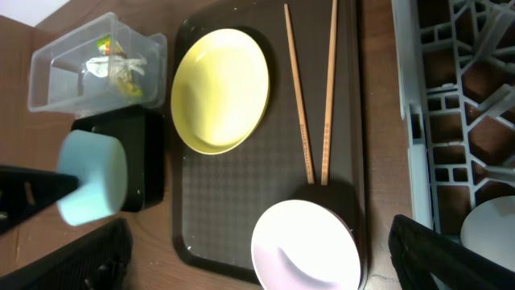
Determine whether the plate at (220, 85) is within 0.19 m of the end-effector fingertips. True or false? False.
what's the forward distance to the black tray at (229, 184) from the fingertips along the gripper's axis 25.0 cm.
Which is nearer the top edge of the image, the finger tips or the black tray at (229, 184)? The black tray at (229, 184).
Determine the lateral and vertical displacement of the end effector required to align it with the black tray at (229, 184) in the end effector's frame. Left by 3.9 cm, then down by 14.2 cm.
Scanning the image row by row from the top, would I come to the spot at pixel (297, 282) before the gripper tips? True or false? False.
